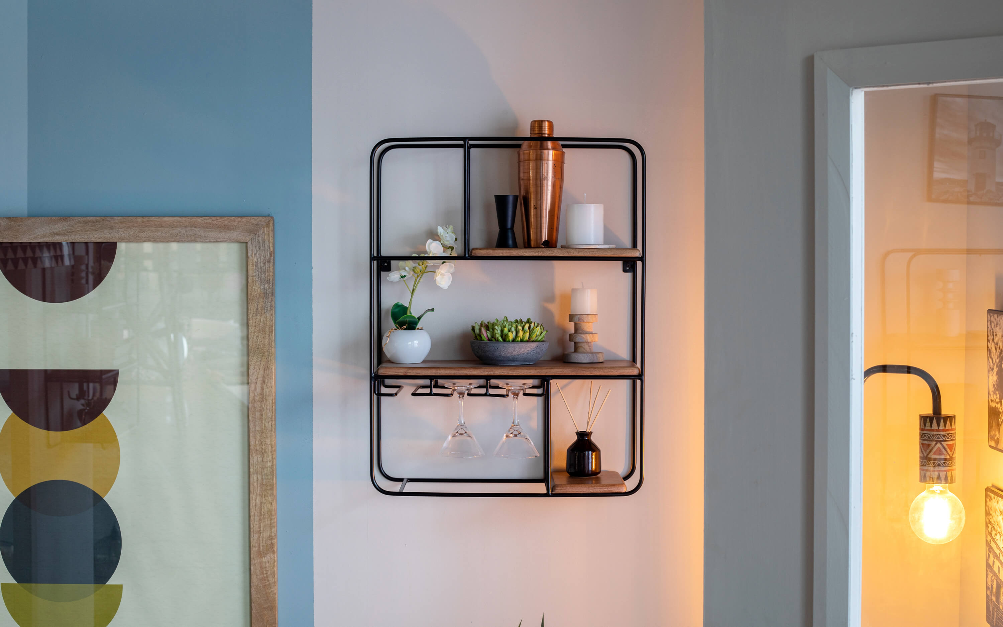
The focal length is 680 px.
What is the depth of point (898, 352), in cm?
104.7
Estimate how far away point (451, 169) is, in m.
1.453
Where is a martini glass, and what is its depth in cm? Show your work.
Location: (515, 431)
Endpoints: (514, 383), (517, 458)
Size in the image = √((517 - 514)² + (458 - 383)²) = 75 px
Physical size ≈ 14.8 cm
Distance from the camera = focal length × physical size / size in the image = 680 × 14.8 / 75 = 134.2 cm
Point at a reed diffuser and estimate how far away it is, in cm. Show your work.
Location: (583, 439)
Endpoints: (582, 476), (590, 381)
Size in the image = √((590 - 582)² + (476 - 381)²) = 95 px
Physical size ≈ 19.4 cm
Distance from the camera = focal length × physical size / size in the image = 680 × 19.4 / 95 = 138.9 cm
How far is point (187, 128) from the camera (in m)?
1.471
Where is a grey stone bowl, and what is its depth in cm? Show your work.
Location: (509, 352)
Endpoints: (470, 348), (546, 352)
Size in the image = √((546 - 470)² + (352 - 348)²) = 76 px
Physical size ≈ 14.8 cm
Distance from the camera = focal length × physical size / size in the image = 680 × 14.8 / 76 = 132.4 cm
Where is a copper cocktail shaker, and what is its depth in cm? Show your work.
Location: (541, 186)
Endpoints: (540, 247), (541, 119)
Size in the image = √((541 - 540)² + (247 - 119)²) = 128 px
Physical size ≈ 25.4 cm
Distance from the camera = focal length × physical size / size in the image = 680 × 25.4 / 128 = 134.9 cm
